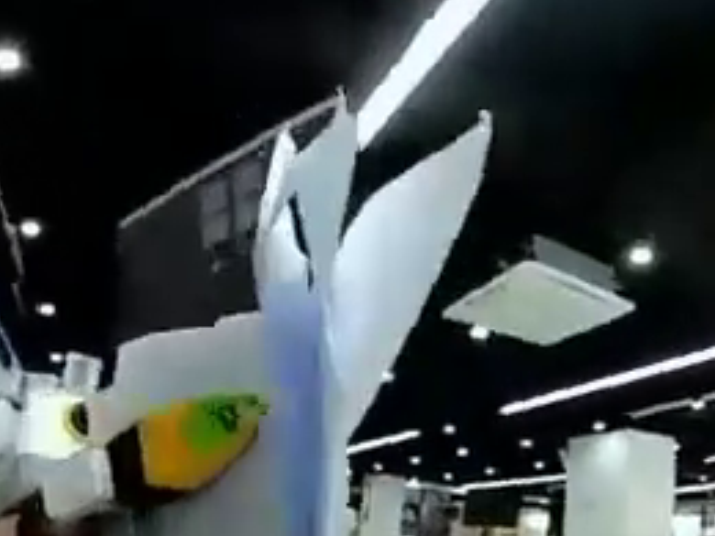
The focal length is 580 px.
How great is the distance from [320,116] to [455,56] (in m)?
1.780

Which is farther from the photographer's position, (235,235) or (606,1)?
(606,1)

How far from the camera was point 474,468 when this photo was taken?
17.840 feet

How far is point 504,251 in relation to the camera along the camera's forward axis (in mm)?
3404

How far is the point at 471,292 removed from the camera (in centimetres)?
347.0

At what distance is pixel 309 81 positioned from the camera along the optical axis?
8.503ft

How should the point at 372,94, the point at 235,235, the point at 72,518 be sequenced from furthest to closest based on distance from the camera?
the point at 372,94 > the point at 235,235 > the point at 72,518

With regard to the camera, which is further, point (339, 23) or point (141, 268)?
point (339, 23)

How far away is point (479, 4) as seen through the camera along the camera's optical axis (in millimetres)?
1739

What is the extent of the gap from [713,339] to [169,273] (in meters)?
4.488

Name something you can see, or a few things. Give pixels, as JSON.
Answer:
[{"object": "upright papers", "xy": [298, 443]}]

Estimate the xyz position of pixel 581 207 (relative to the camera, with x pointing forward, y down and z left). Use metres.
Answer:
(3.127, -0.396, -1.257)

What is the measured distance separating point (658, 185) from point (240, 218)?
106.18 inches

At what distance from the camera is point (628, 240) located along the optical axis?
3307 mm

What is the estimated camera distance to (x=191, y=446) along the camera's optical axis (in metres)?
0.194

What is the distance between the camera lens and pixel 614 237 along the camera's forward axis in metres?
3.318

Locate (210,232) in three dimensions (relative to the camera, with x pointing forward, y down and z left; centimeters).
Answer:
(93.6, -6.4, 23.8)

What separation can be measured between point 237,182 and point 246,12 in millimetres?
1674
